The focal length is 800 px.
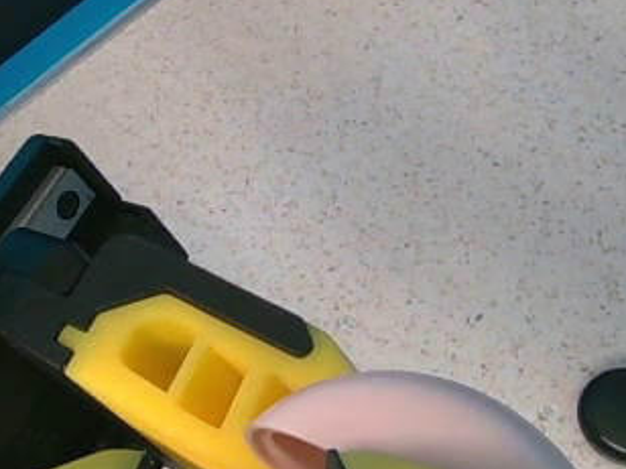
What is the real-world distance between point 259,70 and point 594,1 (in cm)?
24.4

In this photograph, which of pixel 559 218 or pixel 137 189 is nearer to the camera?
pixel 559 218

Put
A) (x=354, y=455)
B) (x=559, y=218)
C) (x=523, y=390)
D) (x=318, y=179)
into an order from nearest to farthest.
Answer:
1. (x=354, y=455)
2. (x=523, y=390)
3. (x=559, y=218)
4. (x=318, y=179)

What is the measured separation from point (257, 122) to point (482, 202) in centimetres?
17.5

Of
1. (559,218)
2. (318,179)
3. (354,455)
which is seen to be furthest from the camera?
(318,179)

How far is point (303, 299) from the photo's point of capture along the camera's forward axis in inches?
19.96

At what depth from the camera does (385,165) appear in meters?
0.54

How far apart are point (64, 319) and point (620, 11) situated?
52.6 cm

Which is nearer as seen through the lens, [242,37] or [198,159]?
[198,159]

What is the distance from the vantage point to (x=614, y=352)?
45.1cm

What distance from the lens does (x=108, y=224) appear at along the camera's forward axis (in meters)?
0.17

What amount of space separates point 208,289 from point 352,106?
1.503 ft

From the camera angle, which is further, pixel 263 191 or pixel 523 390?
pixel 263 191

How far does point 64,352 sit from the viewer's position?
12.3 cm

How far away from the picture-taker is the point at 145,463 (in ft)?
0.28

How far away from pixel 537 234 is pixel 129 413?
1.336 feet

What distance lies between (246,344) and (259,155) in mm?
454

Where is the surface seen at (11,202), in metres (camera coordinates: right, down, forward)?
(-0.058, -0.006, 0.148)

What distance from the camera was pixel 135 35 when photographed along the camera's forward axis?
662 mm

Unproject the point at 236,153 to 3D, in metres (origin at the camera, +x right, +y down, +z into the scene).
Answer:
(-0.056, -0.059, 0.575)

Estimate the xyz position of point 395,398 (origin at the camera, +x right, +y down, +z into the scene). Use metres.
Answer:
(0.010, 0.019, 0.097)

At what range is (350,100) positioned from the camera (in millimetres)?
575

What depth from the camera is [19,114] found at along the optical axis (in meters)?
0.65
